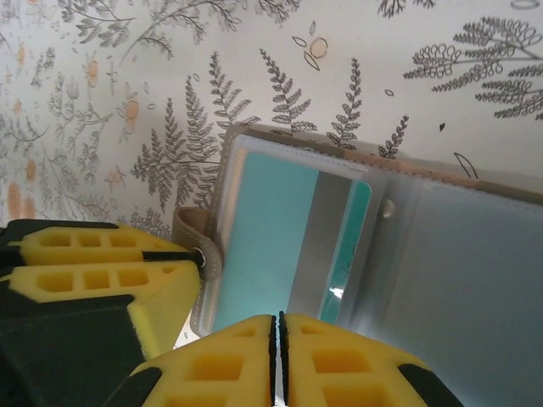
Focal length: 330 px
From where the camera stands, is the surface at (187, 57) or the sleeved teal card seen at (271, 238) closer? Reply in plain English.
The sleeved teal card seen at (271, 238) is the nearer one.
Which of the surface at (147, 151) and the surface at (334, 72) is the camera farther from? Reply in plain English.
It's the surface at (147, 151).
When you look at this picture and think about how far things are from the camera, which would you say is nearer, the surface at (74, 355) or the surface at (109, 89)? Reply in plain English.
I'd say the surface at (74, 355).
